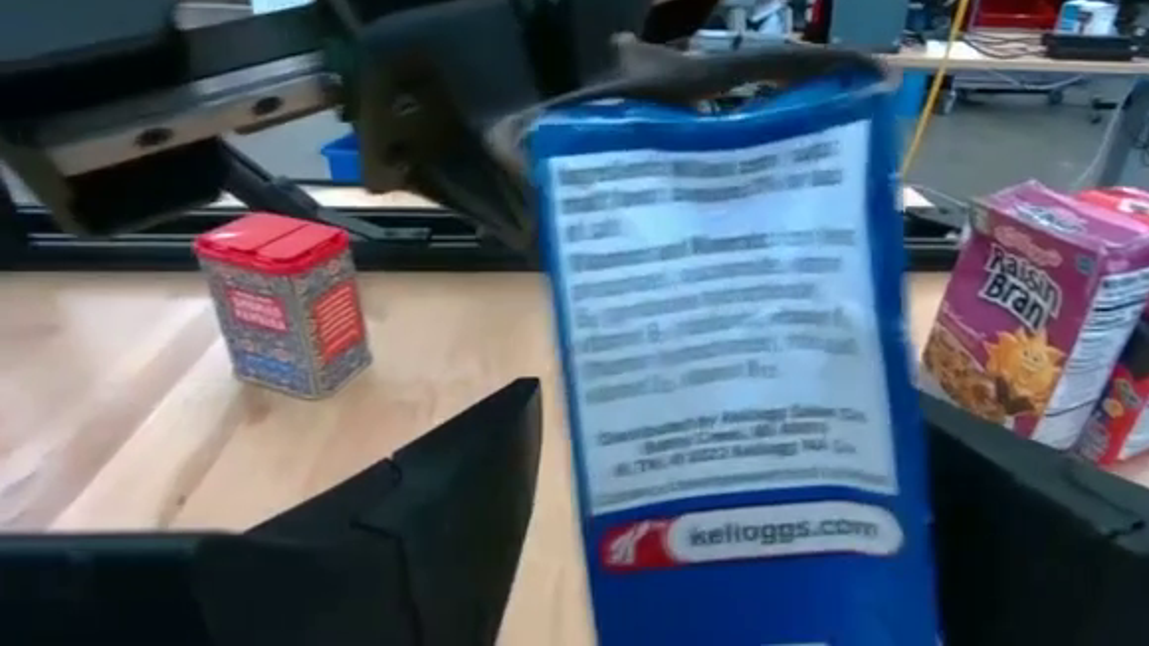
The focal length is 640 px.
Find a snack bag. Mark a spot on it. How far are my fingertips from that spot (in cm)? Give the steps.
Where the fingertips would meet: at (698, 402), depth ≈ 10.9 cm
Snack bag: at (724, 222), depth ≈ 6.8 cm
Forward = object depth − fingertip depth = 6.8 − 10.9 = -4.1 cm
Right of the fingertips ≈ -0.1 cm
Down from the fingertips ≈ -2.6 cm
Distance = √(forward² + right² + down²) = √((-4.1)² + (-0.1)² + (-2.6)²) = 4.9 cm
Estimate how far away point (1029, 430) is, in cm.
29.7
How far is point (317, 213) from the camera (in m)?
0.435
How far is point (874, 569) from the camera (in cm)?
6.9
